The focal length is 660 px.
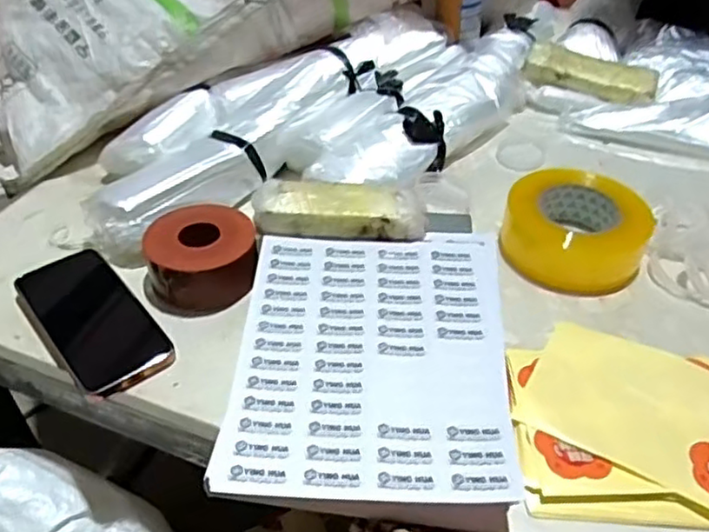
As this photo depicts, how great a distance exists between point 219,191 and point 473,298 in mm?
292

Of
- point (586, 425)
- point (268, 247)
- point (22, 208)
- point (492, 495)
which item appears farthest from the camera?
point (22, 208)

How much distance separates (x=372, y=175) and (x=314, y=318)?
0.202 m

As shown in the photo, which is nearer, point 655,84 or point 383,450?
point 383,450

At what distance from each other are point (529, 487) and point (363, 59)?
59.1 cm

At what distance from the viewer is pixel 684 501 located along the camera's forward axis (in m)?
0.449

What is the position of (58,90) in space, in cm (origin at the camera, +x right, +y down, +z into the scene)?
(-34.0, -20.1, 75.8)

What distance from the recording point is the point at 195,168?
0.660 metres

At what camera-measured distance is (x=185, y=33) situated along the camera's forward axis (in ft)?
2.507

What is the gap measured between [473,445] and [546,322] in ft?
0.597

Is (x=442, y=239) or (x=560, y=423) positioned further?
(x=442, y=239)

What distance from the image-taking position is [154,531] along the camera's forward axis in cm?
60.0

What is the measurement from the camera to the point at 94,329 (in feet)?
2.253

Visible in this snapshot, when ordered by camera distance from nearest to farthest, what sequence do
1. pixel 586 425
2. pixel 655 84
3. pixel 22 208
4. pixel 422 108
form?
pixel 586 425 < pixel 22 208 < pixel 422 108 < pixel 655 84

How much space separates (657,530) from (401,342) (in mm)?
219

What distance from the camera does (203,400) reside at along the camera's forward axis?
0.520m

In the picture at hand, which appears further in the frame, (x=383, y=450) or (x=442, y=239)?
(x=442, y=239)

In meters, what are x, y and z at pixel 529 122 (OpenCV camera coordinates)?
(0.222, -0.182, 0.836)

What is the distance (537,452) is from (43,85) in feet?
2.174

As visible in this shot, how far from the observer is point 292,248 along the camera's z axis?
1.965 feet

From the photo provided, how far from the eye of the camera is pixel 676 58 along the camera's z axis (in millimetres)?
928

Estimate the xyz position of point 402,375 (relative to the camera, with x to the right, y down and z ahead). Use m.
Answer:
(0.036, 0.083, 0.494)

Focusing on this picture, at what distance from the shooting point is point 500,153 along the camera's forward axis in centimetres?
79.8
